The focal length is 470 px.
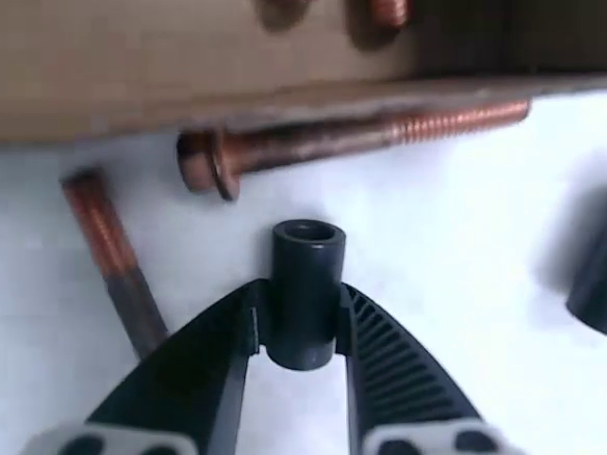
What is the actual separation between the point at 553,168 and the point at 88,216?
11.7cm

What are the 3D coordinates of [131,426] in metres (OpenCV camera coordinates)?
(-0.030, 0.035, 0.083)

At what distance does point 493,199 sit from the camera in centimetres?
11.9

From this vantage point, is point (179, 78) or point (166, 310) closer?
point (179, 78)

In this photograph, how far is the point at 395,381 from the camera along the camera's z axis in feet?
0.31

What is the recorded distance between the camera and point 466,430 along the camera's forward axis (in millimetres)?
79

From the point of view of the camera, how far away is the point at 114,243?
125mm

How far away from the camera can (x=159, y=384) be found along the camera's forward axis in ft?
0.31

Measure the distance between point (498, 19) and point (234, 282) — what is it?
95 millimetres

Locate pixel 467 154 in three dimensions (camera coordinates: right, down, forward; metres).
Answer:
(0.040, -0.018, 0.115)

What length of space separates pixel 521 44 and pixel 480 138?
0.02 m

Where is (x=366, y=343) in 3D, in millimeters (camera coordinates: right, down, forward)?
(14, 27, 107)

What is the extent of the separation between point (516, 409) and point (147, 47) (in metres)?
0.15

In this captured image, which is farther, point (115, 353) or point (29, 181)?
point (115, 353)

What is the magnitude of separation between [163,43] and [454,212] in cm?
8.3

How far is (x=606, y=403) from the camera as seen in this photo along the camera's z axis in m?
0.14

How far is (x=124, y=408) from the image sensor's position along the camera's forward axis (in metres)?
0.09

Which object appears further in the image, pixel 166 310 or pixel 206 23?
pixel 166 310

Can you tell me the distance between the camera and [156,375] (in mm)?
97

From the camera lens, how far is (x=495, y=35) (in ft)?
0.35
